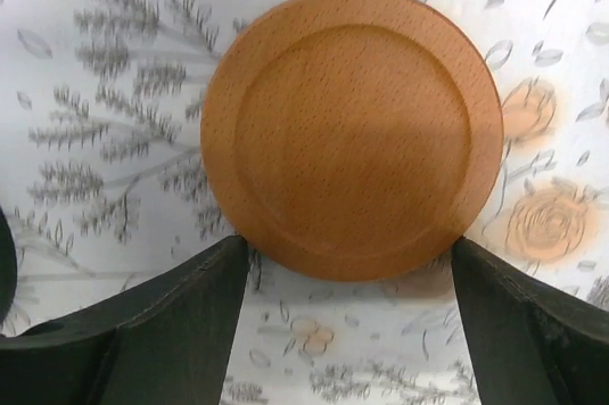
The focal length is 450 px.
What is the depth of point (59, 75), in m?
0.132
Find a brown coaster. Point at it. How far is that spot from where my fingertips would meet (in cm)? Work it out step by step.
Where the fingertips would meet: pixel (350, 248), depth ≈ 14.9 cm
Brown coaster: pixel (352, 122), depth ≈ 13.1 cm
Ahead = object depth - fingertip depth = 13.1 - 14.9 = -1.8 cm
Right of the fingertips ≈ 0.1 cm
Down from the fingertips ≈ -3.9 cm
Straight-line distance = √(ahead² + right² + down²) = √((-1.8)² + 0.1² + (-3.9)²) = 4.3 cm
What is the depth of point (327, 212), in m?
0.141
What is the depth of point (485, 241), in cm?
15.1
